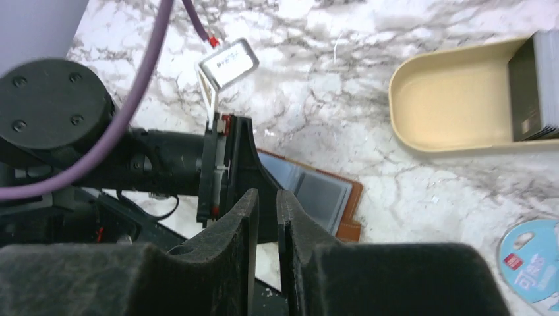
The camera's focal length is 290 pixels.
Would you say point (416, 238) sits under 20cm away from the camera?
no
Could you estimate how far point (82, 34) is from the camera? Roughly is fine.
I'd estimate 56cm.
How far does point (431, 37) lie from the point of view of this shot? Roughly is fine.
Somewhere near 33cm.
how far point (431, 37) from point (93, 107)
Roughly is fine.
roughly 34cm
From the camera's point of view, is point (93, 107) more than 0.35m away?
no
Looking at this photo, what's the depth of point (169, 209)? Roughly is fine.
Close to 41cm.
